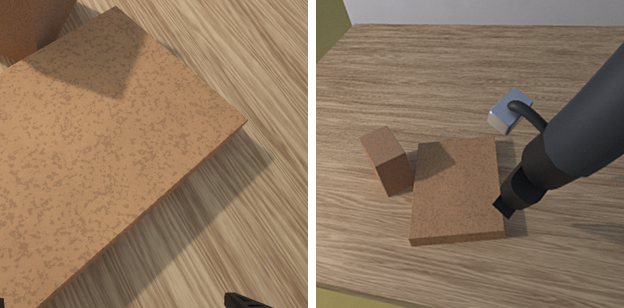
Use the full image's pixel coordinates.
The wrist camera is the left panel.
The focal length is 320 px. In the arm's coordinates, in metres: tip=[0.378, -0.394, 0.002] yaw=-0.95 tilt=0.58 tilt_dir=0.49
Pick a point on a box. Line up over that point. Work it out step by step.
Box: at (60, 157)
Where the gripper would land: (102, 304)
Error right in the image ≈ -0.029 m
Error up in the image ≈ 0.096 m
Image right, in the arm's axes = (cos(yaw), sin(yaw)) = (cos(-0.95), sin(-0.95)) = (0.582, -0.813)
Image up, in the arm's axes = (-sin(yaw), cos(yaw)) = (0.813, 0.582)
Move = error right × image right + error up × image up = -0.029 × (0.582, -0.813) + 0.096 × (0.813, 0.582) = (0.061, 0.079) m
New position = tip + move = (0.378, -0.394) + (0.061, 0.079) = (0.439, -0.315) m
Distance to move = √(0.061² + 0.079²) = 0.100 m
Lined up already (within 0.02 m)? 0.100 ≥ 0.02, so no
